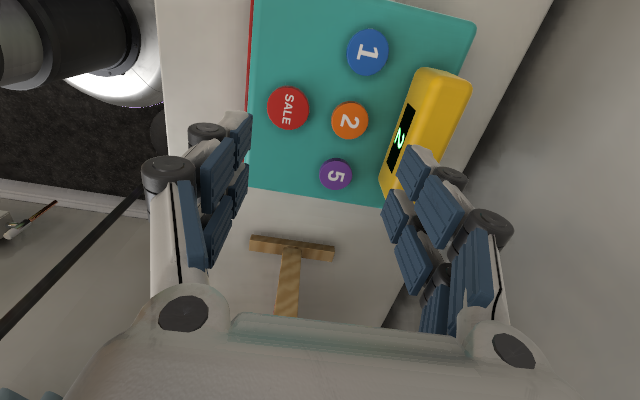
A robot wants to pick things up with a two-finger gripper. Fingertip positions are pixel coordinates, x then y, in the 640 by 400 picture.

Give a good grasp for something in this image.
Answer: [[336, 148], [363, 85]]

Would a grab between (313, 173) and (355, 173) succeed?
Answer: Yes

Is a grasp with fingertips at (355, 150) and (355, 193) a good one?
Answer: No

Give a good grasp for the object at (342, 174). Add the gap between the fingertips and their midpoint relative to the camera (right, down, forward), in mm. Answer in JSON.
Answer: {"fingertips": [[309, 175], [360, 169]], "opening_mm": 56, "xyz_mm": [16, -30, 312]}

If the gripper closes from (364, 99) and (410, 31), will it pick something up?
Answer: No

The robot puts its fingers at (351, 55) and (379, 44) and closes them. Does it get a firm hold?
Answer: No

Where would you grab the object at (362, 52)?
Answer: [[346, 81], [389, 20]]

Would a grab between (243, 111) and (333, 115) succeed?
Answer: No

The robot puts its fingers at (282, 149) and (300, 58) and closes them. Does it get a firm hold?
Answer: Yes

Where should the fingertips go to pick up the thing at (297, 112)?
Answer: [[256, 95], [319, 117]]

